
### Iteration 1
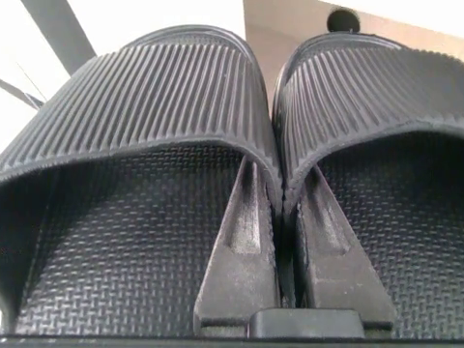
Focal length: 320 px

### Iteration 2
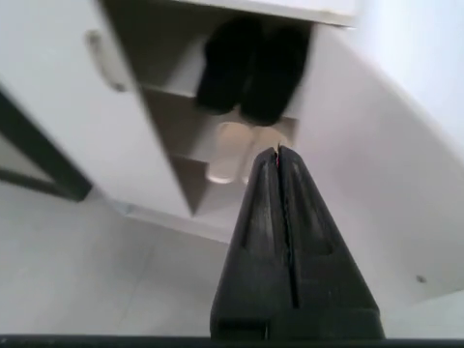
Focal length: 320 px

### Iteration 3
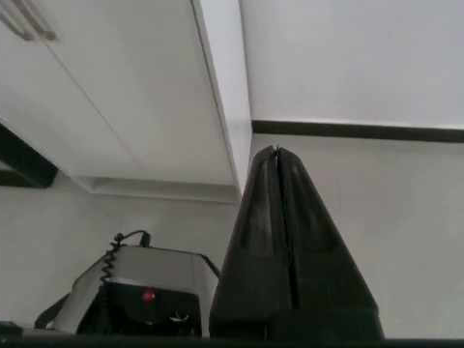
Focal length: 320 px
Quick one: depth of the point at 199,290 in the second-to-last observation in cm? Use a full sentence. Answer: The image puts the point at 199,290 in the second-to-last observation at a depth of 94.8 cm.
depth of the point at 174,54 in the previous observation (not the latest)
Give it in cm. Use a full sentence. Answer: The range from the camera to the point at 174,54 in the previous observation (not the latest) is 61.4 cm.
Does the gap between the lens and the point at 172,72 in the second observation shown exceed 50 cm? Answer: yes
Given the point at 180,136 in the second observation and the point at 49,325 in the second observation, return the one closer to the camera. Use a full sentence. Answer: Depth-wise, of the point at 180,136 in the second observation and the point at 49,325 in the second observation, the nearer is the point at 180,136 in the second observation.
